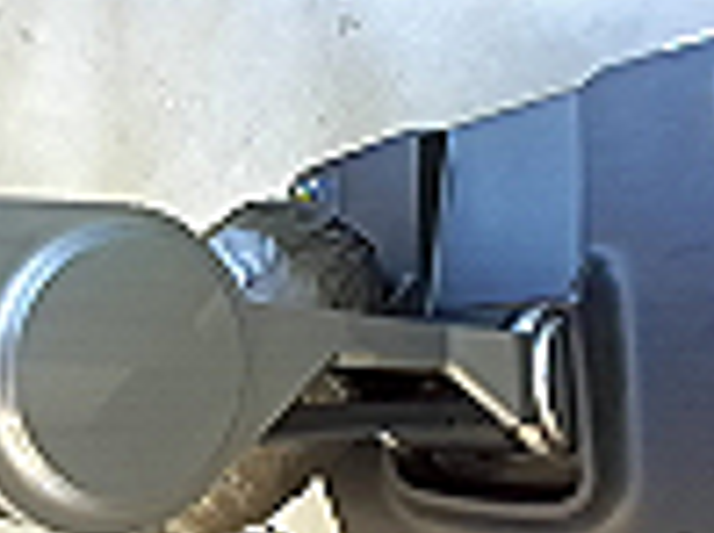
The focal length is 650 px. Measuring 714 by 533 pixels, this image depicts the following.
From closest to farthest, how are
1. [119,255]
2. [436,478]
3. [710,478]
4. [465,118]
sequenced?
[119,255] → [710,478] → [436,478] → [465,118]

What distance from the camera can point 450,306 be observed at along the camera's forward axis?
682 millimetres

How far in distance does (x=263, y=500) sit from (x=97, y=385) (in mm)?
340

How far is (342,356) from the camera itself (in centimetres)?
36.3

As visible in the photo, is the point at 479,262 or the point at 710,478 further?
the point at 479,262

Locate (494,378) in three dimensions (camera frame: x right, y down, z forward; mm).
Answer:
(101, 82, 475)

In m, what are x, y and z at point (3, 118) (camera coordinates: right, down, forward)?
(-1.149, -0.484, 2.146)

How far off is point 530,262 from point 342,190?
277 mm

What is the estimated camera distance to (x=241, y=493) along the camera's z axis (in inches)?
21.26

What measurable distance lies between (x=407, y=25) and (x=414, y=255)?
0.501 metres

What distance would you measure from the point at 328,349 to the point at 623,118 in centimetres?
38.1

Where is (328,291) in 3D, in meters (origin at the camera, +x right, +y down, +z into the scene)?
(-0.026, 0.022, 0.579)

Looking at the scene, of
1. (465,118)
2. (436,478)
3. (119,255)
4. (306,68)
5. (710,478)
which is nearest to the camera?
(119,255)

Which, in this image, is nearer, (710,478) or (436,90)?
(710,478)

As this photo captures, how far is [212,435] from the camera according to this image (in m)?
0.282

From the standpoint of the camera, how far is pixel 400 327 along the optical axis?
414 millimetres

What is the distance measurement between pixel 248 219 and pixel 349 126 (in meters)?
0.549

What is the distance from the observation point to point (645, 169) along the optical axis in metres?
0.555

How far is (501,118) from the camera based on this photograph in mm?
709

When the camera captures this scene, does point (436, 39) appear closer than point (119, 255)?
No

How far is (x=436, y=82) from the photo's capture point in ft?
3.274

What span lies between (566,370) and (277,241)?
0.271 meters

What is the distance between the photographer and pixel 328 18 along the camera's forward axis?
118.2 cm
